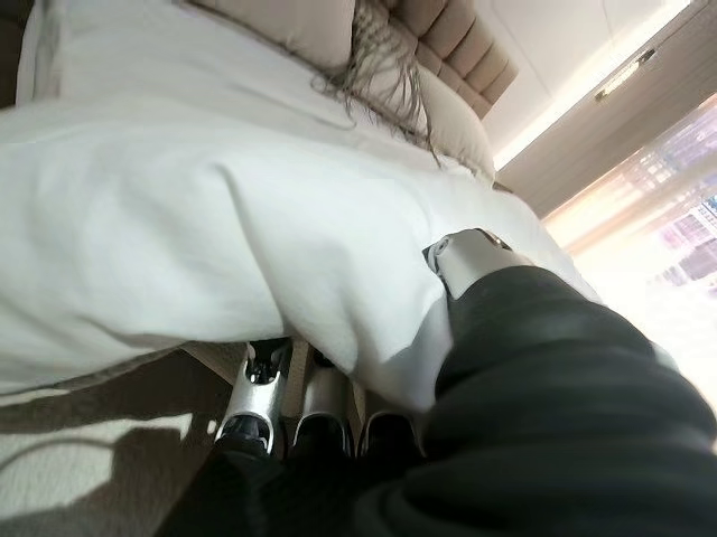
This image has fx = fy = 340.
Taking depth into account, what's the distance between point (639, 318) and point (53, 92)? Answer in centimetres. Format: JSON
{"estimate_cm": 350}
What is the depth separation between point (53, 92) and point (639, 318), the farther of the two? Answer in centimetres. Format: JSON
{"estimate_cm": 226}
